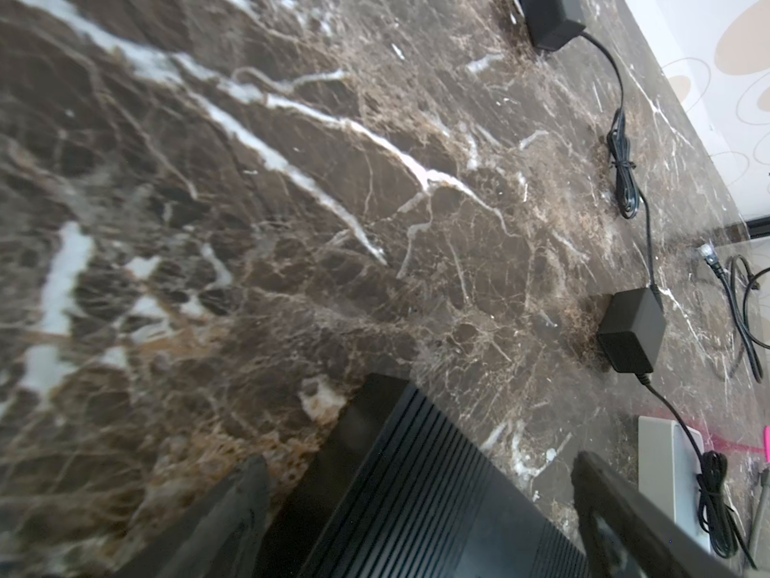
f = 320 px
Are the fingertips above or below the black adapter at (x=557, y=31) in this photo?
The fingertips appear below the black adapter at (x=557, y=31) in the photo.
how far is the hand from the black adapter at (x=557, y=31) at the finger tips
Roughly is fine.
I estimate 27 centimeters.
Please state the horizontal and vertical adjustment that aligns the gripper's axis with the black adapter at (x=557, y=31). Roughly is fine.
Go 10 centimeters to the right and 14 centimeters up.
